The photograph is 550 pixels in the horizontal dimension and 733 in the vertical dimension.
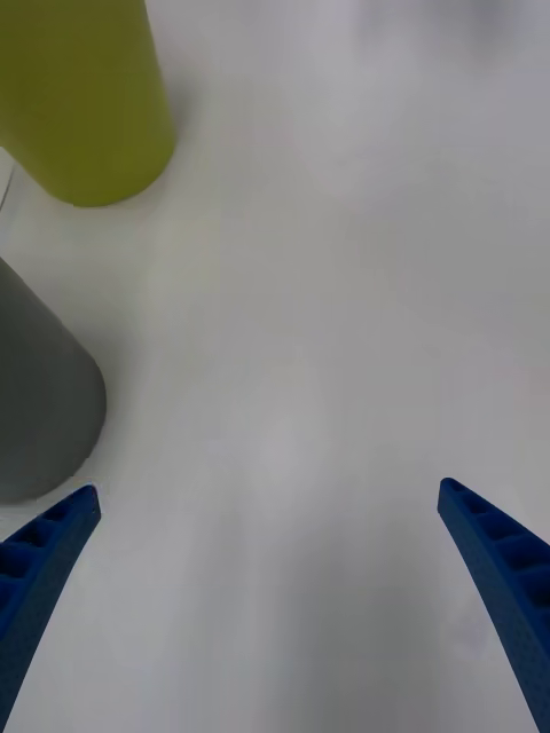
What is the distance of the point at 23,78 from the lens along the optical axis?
0.321 m

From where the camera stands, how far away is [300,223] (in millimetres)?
440

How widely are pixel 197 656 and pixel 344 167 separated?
456 millimetres

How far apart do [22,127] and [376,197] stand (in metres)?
0.318

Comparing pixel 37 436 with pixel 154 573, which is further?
pixel 154 573

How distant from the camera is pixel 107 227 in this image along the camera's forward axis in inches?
18.00

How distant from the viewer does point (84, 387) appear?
35.1 cm

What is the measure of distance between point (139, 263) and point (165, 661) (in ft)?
1.121

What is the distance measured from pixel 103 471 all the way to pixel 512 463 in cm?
33.5

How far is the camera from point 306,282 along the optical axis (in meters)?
0.419

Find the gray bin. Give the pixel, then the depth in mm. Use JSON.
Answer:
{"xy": [44, 395], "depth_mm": 293}

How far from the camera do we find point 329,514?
353 millimetres

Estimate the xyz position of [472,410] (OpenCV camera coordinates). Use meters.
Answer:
(0.165, 0.035, 0.371)

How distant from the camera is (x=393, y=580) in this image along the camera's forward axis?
33.6cm

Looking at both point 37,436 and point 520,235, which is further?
point 520,235

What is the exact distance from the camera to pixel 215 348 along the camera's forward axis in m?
0.405

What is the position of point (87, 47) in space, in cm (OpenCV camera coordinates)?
(-13.5, -23.4, 32.5)

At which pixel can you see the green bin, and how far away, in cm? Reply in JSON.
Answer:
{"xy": [84, 99], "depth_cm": 35.4}

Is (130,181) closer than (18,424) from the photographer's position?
No
